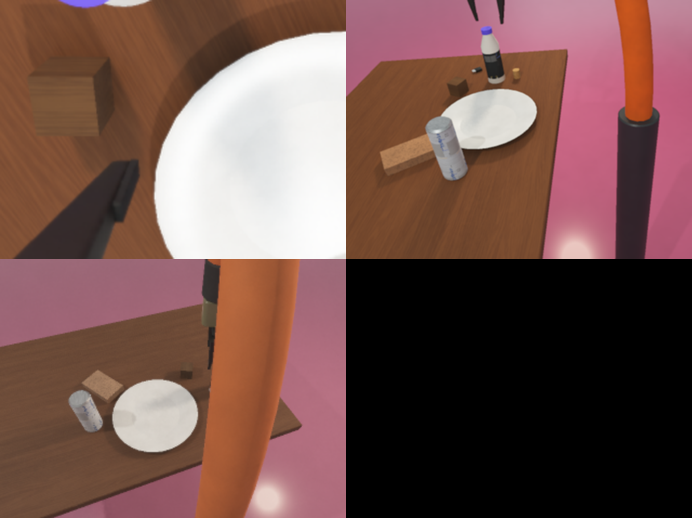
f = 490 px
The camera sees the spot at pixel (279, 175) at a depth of 35.3cm.
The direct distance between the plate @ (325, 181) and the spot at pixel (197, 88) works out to 11.7cm.
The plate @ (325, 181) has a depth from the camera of 35.1cm.
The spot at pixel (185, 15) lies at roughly 31.3cm from the camera.
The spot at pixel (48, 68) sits 31.7cm from the camera.
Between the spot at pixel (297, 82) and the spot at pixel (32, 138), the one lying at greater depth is the spot at pixel (32, 138).
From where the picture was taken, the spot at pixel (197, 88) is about 33.6cm away.
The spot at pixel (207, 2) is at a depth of 30.7cm.
